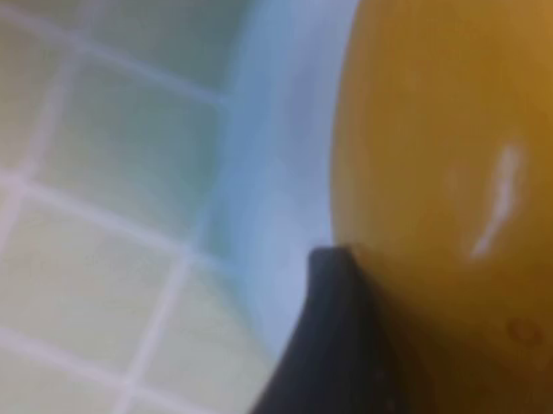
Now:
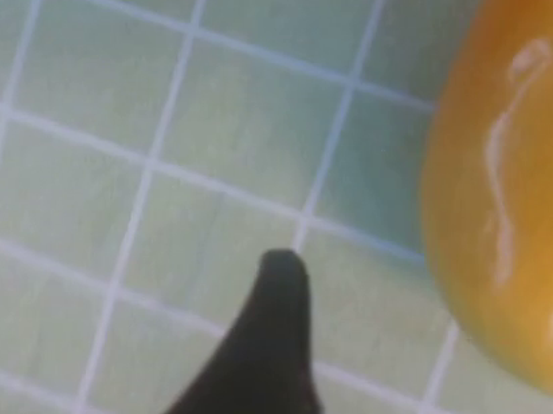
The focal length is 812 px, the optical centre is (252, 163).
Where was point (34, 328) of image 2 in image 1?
out of view
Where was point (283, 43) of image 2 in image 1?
out of view
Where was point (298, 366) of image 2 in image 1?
on the gripper
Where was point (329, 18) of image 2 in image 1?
out of view
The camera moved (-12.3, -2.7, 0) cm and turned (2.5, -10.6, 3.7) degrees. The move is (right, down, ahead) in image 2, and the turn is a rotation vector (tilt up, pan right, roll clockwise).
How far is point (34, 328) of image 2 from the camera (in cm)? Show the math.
Same point in image 1: out of view, so can't triangulate
Depth by eye ≈ 26.4 cm
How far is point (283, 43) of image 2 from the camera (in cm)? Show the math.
Same point in image 1: out of view, so can't triangulate
Depth by eye ≈ 23.7 cm
